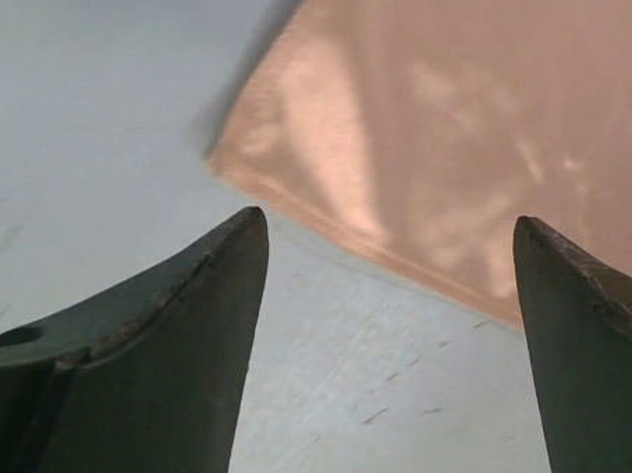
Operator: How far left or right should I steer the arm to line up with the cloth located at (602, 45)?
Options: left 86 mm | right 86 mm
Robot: right 86 mm
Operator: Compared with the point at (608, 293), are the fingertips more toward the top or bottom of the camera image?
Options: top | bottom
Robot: top
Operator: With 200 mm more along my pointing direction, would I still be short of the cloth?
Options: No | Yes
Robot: No
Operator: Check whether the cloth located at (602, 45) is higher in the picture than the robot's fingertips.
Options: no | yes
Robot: yes
